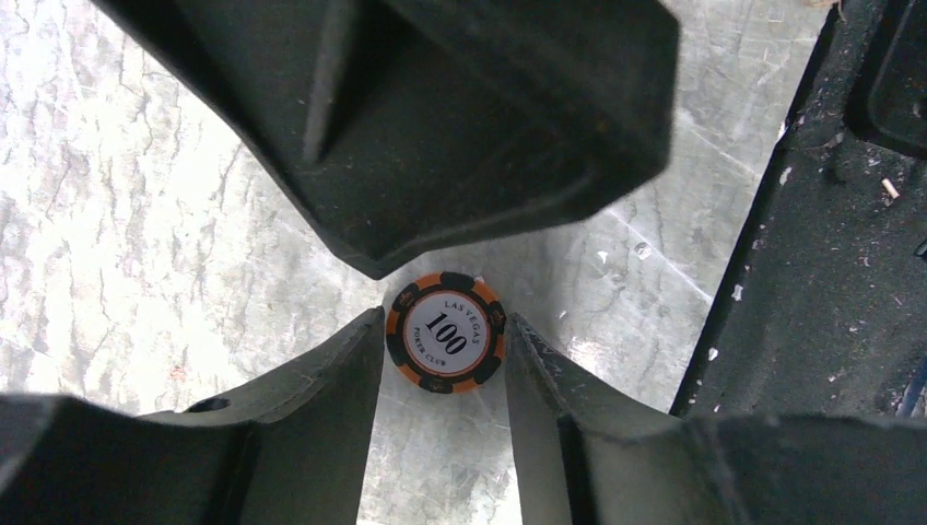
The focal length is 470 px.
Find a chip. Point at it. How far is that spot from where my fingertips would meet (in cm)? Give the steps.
Where the fingertips would meet: pixel (442, 321), depth: about 14.9 cm
Chip: pixel (445, 319), depth: about 15.1 cm
Ahead = object depth - fingertip depth = 15.1 - 14.9 = 0.2 cm
Right of the fingertips: about 0.1 cm
Down from the fingertips: about 0.0 cm
Distance = sqrt(ahead^2 + right^2 + down^2) = sqrt(0.2^2 + 0.1^2 + 0.0^2) = 0.2 cm
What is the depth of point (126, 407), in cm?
16.5
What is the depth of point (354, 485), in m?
0.112
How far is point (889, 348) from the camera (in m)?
0.144
